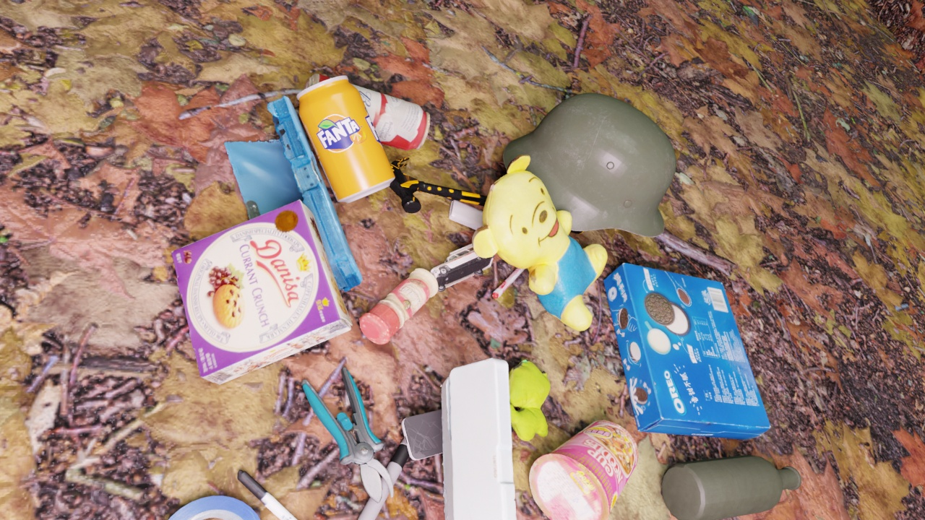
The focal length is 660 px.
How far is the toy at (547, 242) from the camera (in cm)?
87.3
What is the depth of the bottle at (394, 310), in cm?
78.1
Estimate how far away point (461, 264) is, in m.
0.839
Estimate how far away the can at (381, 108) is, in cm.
90.2
